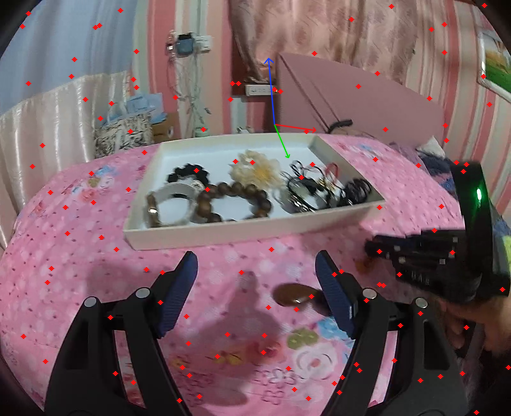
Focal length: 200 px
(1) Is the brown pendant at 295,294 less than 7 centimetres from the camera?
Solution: no
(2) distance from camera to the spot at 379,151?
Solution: 45.2 centimetres
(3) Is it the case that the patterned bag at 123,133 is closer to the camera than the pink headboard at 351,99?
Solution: yes
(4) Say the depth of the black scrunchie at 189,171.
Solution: 28.8 centimetres
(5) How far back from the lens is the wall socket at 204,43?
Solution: 70.5 centimetres
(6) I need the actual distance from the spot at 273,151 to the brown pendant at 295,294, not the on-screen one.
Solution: 29.3 centimetres
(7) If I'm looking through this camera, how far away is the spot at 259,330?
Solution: 13.7 centimetres
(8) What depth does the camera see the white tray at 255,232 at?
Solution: 20.6 centimetres
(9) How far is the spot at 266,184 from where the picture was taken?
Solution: 28.1 centimetres
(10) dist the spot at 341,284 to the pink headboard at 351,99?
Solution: 124.0 centimetres
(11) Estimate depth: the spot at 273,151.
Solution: 38.6 centimetres
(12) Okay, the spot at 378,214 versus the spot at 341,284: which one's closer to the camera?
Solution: the spot at 341,284
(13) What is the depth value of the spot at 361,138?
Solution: 52.3 centimetres
